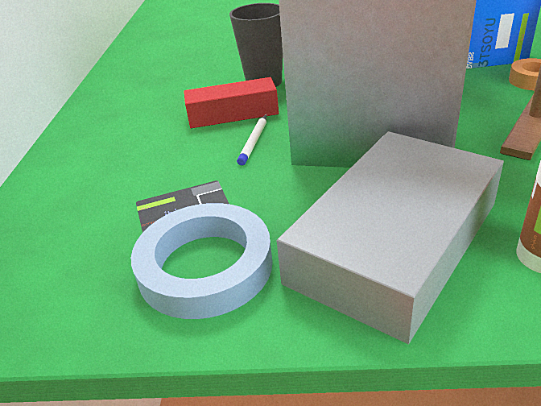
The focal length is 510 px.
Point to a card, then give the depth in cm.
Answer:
(178, 200), 51.3 cm

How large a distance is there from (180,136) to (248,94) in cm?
9.6

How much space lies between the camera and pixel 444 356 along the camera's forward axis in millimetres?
344

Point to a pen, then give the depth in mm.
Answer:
(251, 141), 577 mm

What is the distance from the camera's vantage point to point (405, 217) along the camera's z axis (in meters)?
0.39

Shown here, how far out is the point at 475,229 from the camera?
426 mm

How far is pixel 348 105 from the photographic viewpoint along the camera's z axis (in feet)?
1.61

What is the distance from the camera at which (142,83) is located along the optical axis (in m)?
0.76

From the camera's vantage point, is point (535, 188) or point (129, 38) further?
point (129, 38)

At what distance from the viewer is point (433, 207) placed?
39.4cm

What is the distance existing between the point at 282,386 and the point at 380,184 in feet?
0.58

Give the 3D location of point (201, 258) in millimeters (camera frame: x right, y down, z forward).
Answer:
(-59, 48, 443)

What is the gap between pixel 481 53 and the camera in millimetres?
689

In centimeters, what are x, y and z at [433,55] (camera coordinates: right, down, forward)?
(14.3, -12.9, 44.6)

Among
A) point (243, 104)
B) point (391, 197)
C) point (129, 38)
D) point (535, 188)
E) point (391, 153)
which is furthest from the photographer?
point (129, 38)

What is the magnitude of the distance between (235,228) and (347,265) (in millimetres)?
127

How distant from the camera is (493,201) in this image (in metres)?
0.46

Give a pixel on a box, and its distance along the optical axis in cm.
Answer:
[390, 232], 37.5 cm

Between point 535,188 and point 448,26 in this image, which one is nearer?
point 535,188

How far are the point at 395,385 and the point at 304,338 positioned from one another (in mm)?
70
